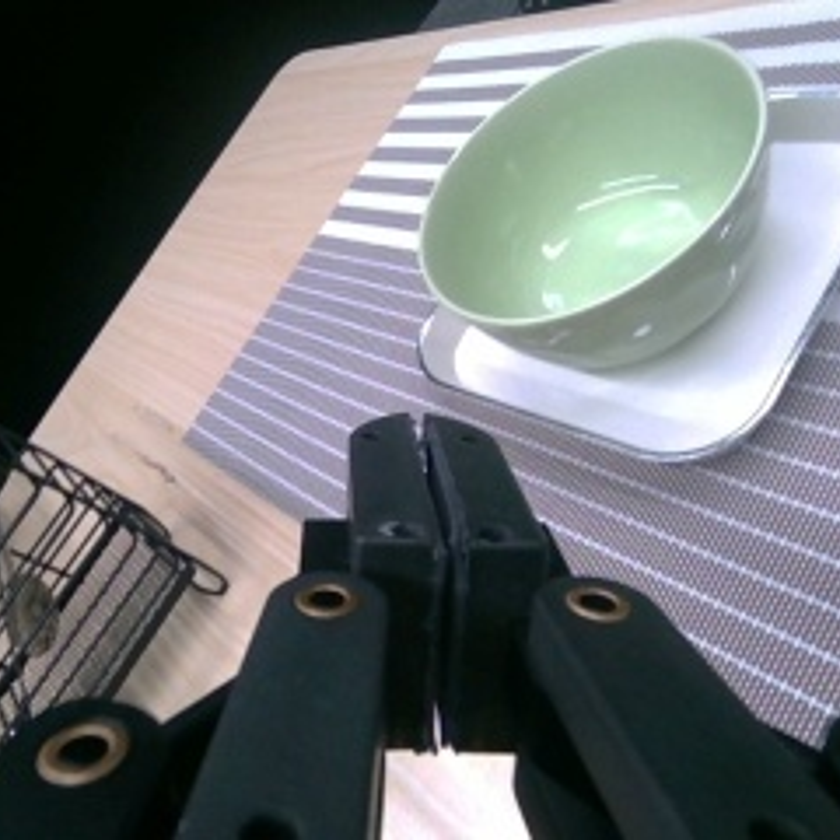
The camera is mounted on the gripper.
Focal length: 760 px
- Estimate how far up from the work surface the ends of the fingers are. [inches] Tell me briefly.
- The tool tip's height over the work surface is 6.3 inches.
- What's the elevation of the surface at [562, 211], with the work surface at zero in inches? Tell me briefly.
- Measured up from the work surface, the surface at [562, 211] is at 1.0 inches.
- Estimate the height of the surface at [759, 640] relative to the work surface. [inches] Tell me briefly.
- The surface at [759, 640] is 0.0 inches above the work surface.
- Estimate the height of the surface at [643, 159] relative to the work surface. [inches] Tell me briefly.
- Relative to the work surface, the height of the surface at [643, 159] is 1.1 inches.
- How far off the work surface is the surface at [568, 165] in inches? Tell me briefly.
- Relative to the work surface, the height of the surface at [568, 165] is 1.4 inches.
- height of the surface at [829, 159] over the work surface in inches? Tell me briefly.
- Relative to the work surface, the height of the surface at [829, 159] is 0.0 inches.
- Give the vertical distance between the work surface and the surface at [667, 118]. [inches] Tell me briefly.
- Relative to the work surface, the height of the surface at [667, 118] is 1.6 inches.
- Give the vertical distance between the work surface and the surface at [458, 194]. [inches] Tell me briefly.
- The surface at [458, 194] is 2.4 inches above the work surface.
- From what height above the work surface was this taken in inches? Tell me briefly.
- The camera is 9.5 inches above the work surface.
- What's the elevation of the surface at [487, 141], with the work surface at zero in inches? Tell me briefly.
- Measured up from the work surface, the surface at [487, 141] is at 2.5 inches.
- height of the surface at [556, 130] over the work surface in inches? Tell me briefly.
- The surface at [556, 130] is 2.0 inches above the work surface.
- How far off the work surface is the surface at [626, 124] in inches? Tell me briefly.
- Measured up from the work surface, the surface at [626, 124] is at 1.6 inches.
